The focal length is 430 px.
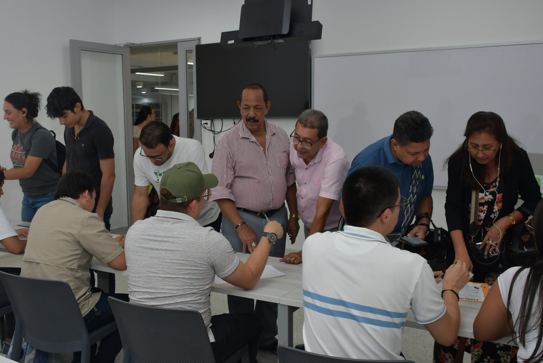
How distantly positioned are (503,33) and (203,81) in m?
3.02

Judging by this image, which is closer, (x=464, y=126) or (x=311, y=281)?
(x=311, y=281)

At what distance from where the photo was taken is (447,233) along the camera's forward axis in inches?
85.2

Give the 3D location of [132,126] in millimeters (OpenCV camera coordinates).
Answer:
(-1916, -762, 5934)

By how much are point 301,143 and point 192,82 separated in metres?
3.26

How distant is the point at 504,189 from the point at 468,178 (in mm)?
176

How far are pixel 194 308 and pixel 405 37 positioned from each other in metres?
3.32

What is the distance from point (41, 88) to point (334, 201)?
13.2 feet

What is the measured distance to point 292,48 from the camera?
14.4ft

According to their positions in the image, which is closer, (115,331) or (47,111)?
(115,331)

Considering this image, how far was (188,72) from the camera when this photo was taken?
5.15 metres

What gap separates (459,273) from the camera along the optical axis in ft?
4.91

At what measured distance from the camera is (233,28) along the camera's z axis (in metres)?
4.77

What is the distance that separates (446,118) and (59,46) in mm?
4328

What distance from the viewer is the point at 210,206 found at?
114 inches

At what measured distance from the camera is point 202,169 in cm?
279

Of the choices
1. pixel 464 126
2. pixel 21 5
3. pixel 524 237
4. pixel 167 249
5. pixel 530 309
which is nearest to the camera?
pixel 530 309

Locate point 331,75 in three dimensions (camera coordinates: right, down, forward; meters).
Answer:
(0.60, -1.06, 4.30)

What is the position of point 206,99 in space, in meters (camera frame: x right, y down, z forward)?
(-0.74, -0.93, 4.91)

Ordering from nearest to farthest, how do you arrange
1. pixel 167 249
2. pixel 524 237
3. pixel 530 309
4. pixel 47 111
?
pixel 530 309 < pixel 167 249 < pixel 524 237 < pixel 47 111

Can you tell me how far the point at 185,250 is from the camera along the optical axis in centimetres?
159

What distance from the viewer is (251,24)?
2.55 metres

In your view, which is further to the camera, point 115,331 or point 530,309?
point 115,331
